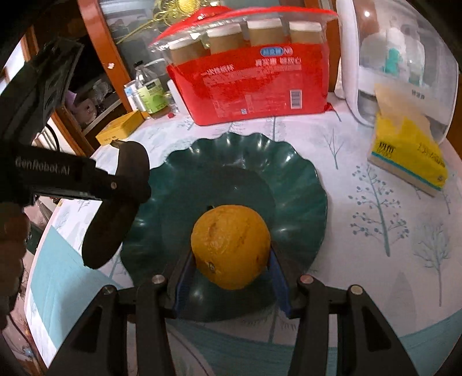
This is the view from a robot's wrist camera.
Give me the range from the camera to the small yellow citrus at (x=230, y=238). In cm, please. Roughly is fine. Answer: It's about 10 cm away.
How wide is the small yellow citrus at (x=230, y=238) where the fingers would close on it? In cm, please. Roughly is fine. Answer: Somewhere near 5 cm.
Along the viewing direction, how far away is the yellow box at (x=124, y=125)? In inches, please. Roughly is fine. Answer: Its depth is about 17 in.
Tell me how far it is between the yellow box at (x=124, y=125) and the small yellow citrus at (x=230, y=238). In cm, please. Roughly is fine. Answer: Estimated: 52 cm.
